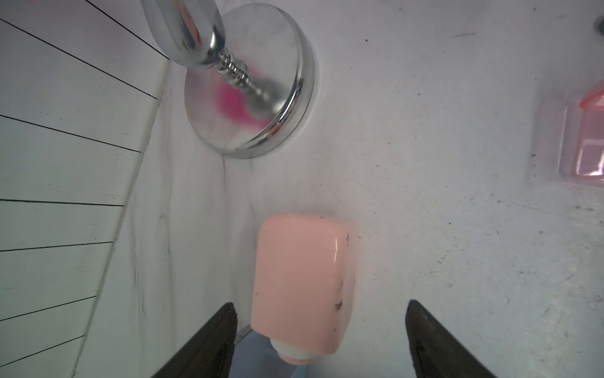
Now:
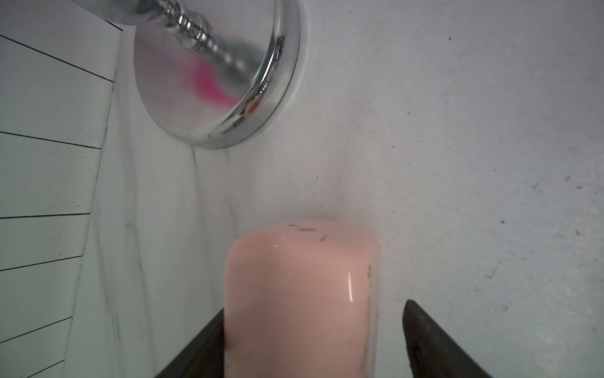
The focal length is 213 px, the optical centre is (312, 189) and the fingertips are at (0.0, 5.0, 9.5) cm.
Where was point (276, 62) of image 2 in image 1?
[296, 98]
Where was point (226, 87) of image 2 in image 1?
[253, 112]
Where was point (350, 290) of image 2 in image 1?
[336, 246]
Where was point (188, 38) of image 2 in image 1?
[233, 78]
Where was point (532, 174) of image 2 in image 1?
[469, 191]
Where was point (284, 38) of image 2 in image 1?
[303, 81]
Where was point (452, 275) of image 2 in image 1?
[415, 260]
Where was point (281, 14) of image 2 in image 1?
[302, 64]
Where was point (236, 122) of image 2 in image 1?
[261, 140]
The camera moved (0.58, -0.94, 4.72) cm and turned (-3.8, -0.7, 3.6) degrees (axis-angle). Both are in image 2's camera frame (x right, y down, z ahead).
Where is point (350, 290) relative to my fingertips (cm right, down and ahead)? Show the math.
Same point in image 1: (336, 246)
Lens distortion: small
Corrected for the turn = (336, 246) rotated by (3.8, 0.7, -3.6) degrees = (341, 230)
Parallax in y = 230 - 290 = -60 px
Pixels from centre = 230 - 189 = 41 px
Depth = (focal length × move down - pixels from centre × move ahead) / parallax = (213 × (-0.94) - 41 × 4.72) / (-60) = (-200.22 - 193.52) / (-60) = -393.74 / (-60) = 6.6 cm
Right of the camera ≈ 1.2 cm
Down from the camera ≈ 2.9 cm
Offset = (right, down, depth) - fingertips = (1.2, 2.9, 6.6) - (0.0, 5.0, 9.5) = (1.2, -2.1, -2.9) cm
Is that point where the fingertips would close? no
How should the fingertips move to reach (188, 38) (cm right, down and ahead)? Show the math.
Same point in image 1: (233, 78)
Lens distortion: small
Corrected for the turn = (233, 78) rotated by (3.8, 0.7, -3.6) degrees = (226, 65)
Parallax in x = 226 - 188 = 38 px
Pixels from centre = 226 - 312 = -86 px
Depth = (focal length × move right - pixels from centre × move ahead) / parallax = (213 × 0.58 - (-86) × 4.72) / 38 = (123.54 - (-405.92)) / 38 = 529.46 / 38 = 13.9 cm
Right of the camera ≈ -8.1 cm
Down from the camera ≈ -9.3 cm
Offset = (right, down, depth) - fingertips = (-8.1, -9.3, 13.9) - (0.0, 5.0, 9.5) = (-8.1, -14.3, 4.4) cm
Is that point where the fingertips would close? no
